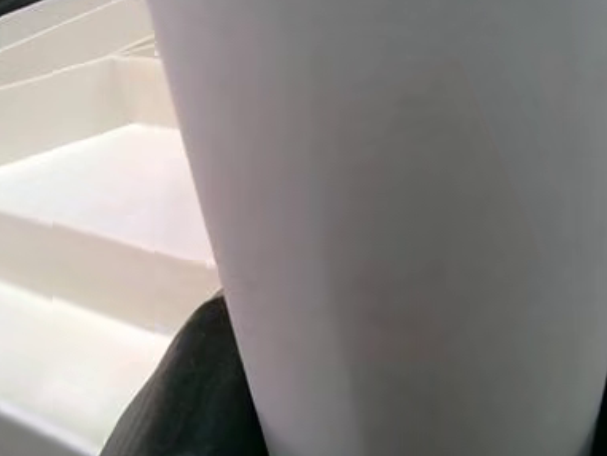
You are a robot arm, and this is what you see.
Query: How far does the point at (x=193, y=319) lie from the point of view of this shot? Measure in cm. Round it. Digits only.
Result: 7
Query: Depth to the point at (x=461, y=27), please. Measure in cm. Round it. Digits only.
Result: 5
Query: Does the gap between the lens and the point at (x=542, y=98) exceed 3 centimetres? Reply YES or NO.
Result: YES.
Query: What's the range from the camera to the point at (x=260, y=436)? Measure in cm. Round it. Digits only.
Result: 6
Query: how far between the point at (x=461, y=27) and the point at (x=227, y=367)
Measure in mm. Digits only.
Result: 38
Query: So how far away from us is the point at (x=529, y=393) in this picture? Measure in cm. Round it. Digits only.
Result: 5
